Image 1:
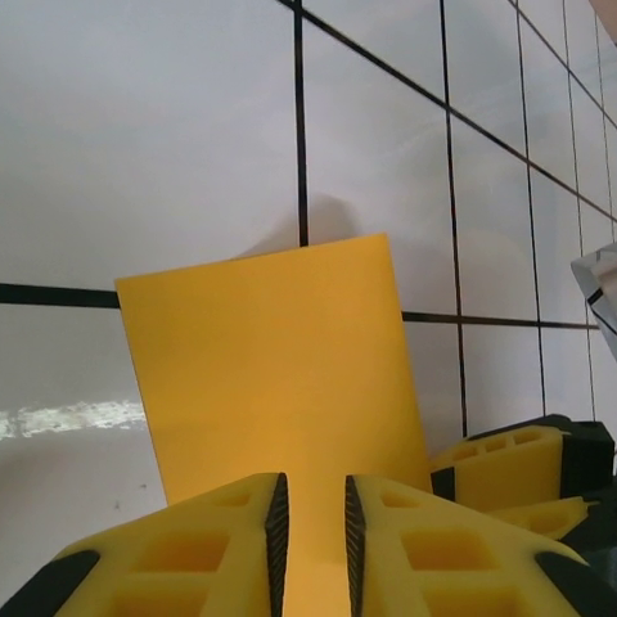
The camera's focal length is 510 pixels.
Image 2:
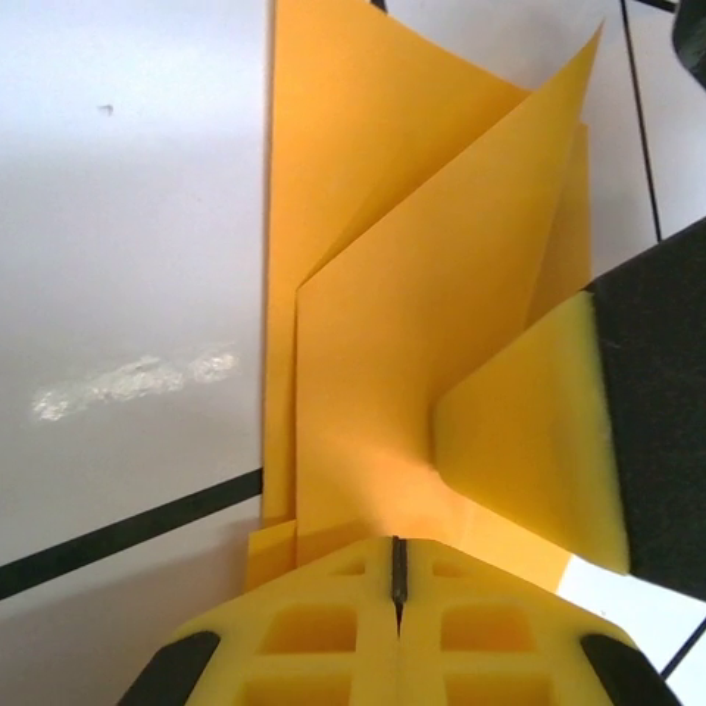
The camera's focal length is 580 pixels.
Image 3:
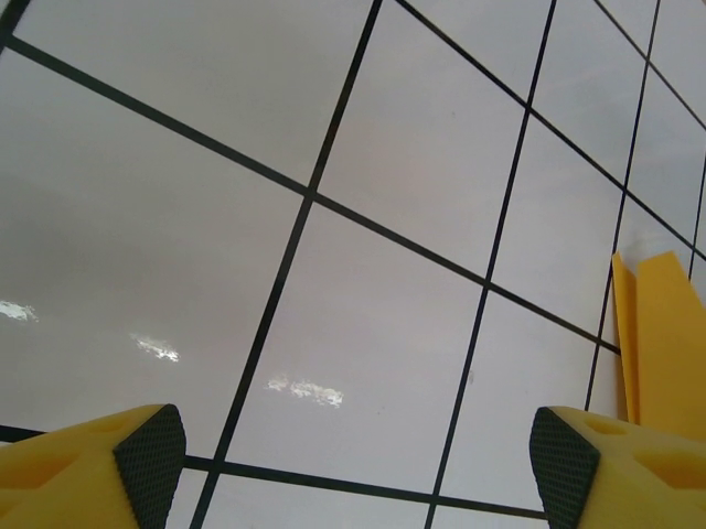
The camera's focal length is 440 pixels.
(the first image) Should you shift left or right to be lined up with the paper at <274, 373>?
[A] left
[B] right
[A]

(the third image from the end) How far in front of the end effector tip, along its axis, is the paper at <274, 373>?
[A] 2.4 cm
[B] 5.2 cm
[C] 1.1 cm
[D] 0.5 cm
[B]

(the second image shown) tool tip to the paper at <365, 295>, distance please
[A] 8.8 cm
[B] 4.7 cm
[B]

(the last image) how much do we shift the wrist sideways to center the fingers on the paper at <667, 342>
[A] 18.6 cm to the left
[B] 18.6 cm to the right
[B]

